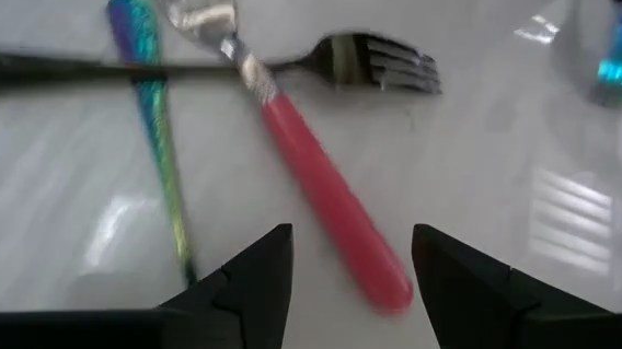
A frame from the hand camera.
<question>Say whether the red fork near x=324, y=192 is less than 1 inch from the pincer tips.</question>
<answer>no</answer>
